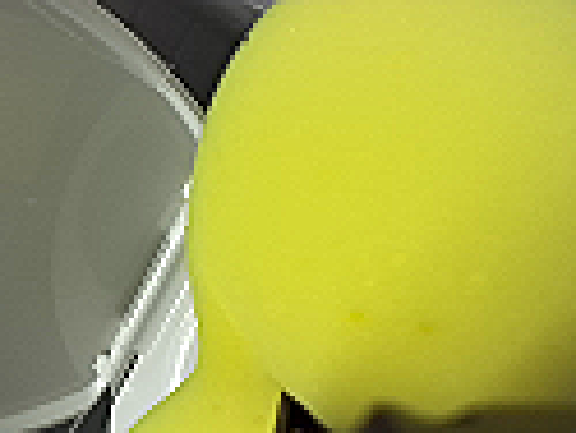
Input: Estimate the camera's range to the spot at pixel <108, 366>. In cm, please.
Output: 36.5 centimetres
Input: Estimate the camera's range to the spot at pixel <57, 338>. In cm, please.
Output: 34.4 centimetres
Input: Estimate the camera's range to the spot at pixel <117, 214>. In cm, please.
Output: 33.6 centimetres
Input: Estimate the camera's range to the spot at pixel <39, 393>. In cm, please.
Output: 34.9 centimetres
Input: Estimate the camera's range to the spot at pixel <112, 246>. In cm, please.
Output: 34.4 centimetres
